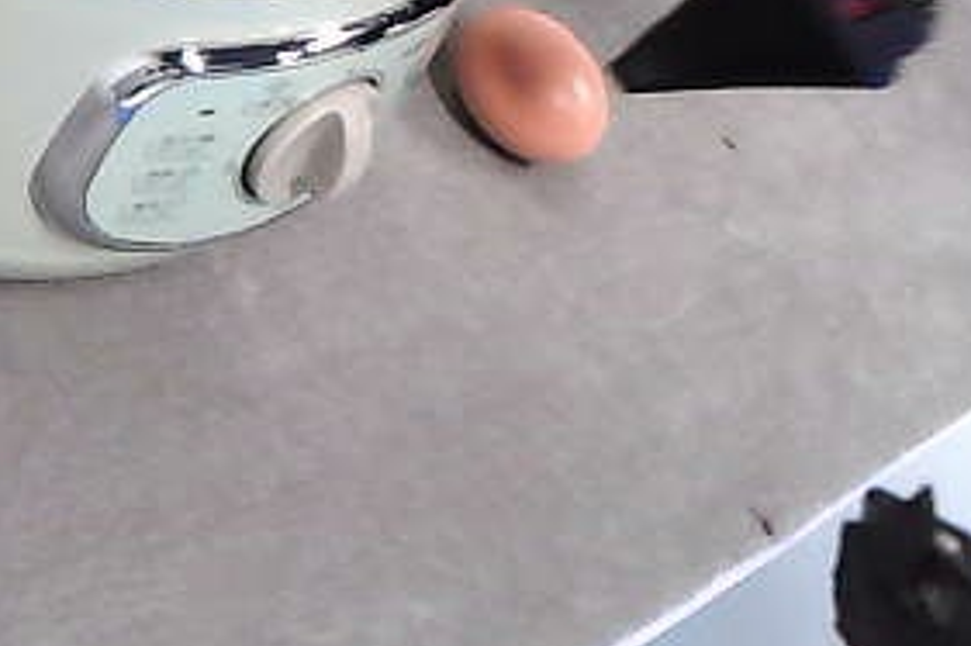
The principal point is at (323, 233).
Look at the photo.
xyz of the reddish-brown egg relative to the camera, in inches, axes x right, y up, z backward.
=> 2.7, 2.0, -20.6
